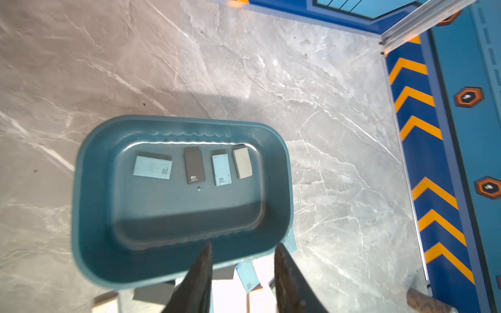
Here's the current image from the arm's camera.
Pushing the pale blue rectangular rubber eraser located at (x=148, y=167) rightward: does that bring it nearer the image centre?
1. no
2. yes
2
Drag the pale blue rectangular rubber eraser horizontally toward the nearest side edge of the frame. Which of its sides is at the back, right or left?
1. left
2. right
2
